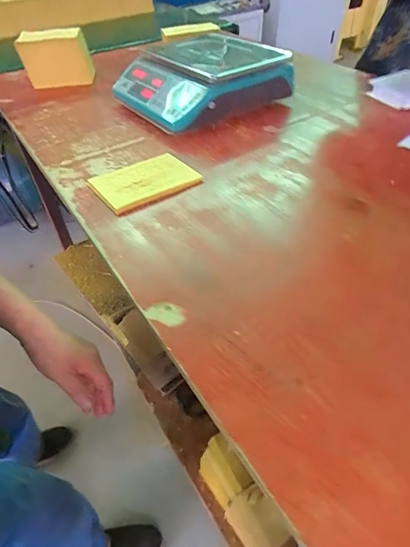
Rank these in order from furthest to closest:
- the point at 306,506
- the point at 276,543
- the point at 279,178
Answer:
the point at 279,178 > the point at 276,543 > the point at 306,506

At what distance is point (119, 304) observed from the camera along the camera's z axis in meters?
1.06

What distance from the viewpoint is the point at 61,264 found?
1.22 metres

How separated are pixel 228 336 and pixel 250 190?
28.0 centimetres

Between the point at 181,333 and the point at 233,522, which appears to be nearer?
the point at 181,333

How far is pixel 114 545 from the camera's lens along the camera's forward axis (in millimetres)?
911

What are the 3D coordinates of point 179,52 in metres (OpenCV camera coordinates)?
(-0.056, -0.489, 0.753)

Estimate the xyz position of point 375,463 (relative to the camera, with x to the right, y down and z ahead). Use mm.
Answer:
(138, 153, 275)

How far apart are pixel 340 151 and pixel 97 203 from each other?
0.46 metres

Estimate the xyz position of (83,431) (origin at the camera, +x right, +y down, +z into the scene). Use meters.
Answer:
(-0.409, 0.532, 1.148)

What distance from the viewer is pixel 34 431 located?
95.0 cm

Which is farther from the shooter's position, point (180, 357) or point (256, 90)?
point (256, 90)

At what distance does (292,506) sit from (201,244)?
0.31m

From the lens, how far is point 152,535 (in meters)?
0.94

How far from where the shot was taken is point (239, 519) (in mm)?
663

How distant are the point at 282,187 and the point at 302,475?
0.43 metres

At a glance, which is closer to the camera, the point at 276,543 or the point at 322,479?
the point at 322,479

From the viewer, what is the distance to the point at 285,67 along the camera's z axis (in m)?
0.75

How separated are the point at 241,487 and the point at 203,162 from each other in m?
0.56

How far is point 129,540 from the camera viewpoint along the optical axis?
924 mm

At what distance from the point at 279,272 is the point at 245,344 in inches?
4.89

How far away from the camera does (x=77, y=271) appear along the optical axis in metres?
1.17

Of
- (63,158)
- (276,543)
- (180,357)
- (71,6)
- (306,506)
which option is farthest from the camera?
(71,6)
